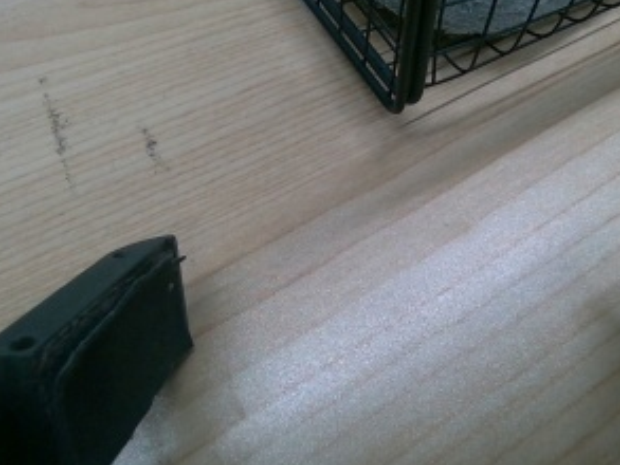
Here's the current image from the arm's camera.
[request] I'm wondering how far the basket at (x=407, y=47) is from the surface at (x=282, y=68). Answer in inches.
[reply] 1.9 in
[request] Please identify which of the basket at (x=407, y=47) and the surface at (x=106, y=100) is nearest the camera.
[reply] the basket at (x=407, y=47)
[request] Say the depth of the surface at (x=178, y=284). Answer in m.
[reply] 0.085 m
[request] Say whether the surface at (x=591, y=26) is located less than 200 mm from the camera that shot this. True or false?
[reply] true
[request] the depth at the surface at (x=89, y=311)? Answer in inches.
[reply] 2.5 in
